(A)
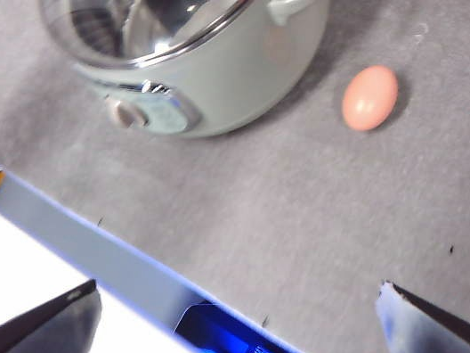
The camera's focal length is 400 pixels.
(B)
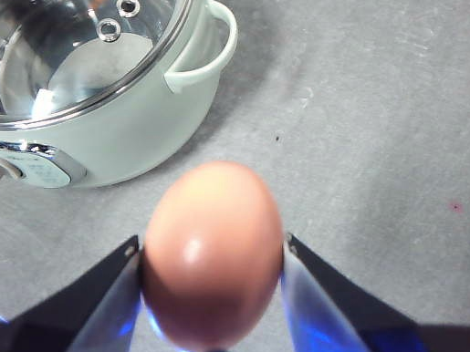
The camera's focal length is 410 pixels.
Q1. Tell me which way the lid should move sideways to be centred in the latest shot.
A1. right

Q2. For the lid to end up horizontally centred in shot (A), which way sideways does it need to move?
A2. right

